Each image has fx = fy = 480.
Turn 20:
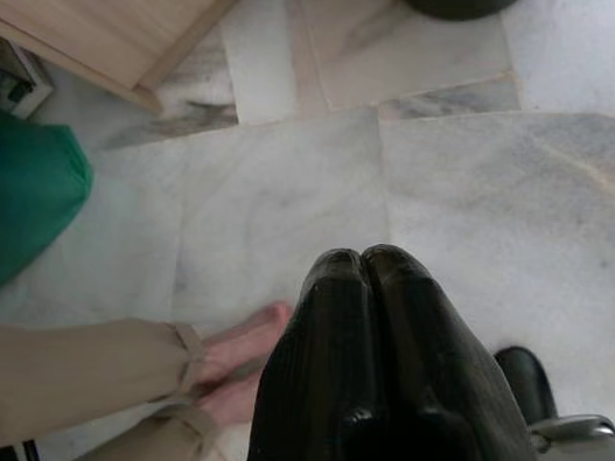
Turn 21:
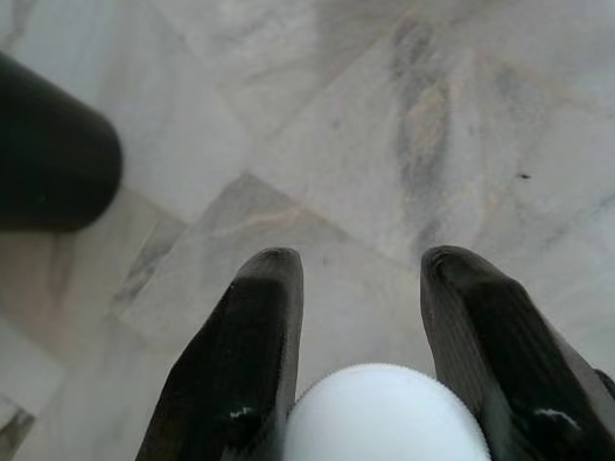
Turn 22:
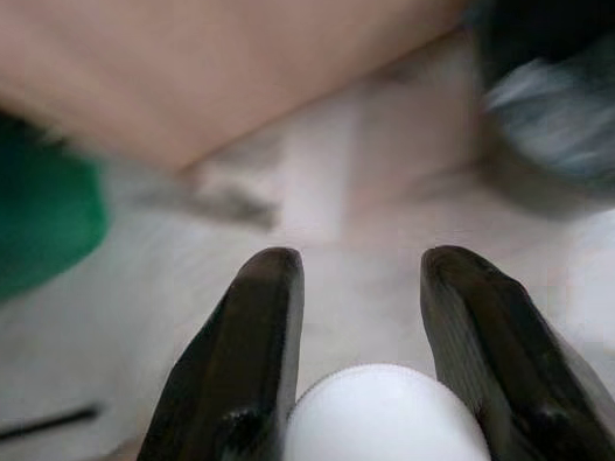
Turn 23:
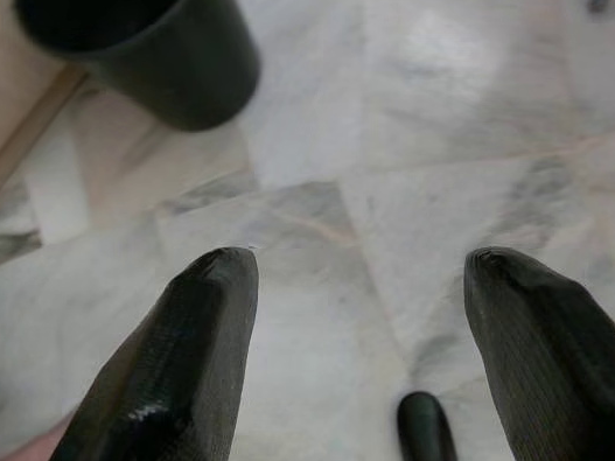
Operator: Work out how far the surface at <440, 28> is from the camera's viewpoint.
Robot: approx. 81.7 centimeters
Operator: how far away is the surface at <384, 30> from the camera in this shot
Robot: approx. 83.4 centimeters
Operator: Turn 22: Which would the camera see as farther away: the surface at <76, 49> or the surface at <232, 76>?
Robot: the surface at <232, 76>
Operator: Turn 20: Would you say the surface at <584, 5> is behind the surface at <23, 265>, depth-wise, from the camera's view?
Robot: nope
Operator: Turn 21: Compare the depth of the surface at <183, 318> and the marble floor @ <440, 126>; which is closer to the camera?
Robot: the marble floor @ <440, 126>
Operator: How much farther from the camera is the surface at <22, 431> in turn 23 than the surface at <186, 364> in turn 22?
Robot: 78.7 centimeters
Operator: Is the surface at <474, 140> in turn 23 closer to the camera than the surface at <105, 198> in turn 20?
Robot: yep
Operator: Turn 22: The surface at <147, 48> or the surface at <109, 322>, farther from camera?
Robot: the surface at <109, 322>
